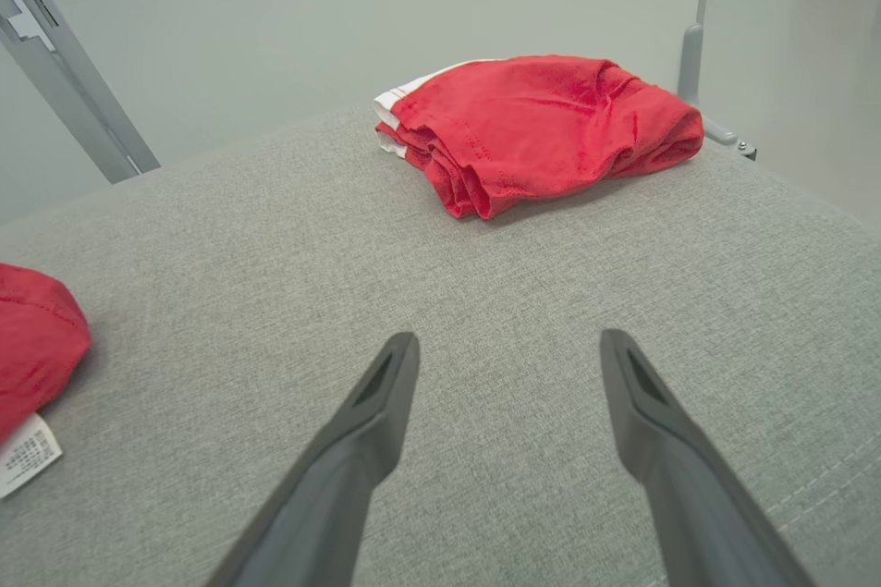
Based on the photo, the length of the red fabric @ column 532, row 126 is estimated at 16.6 centimeters.
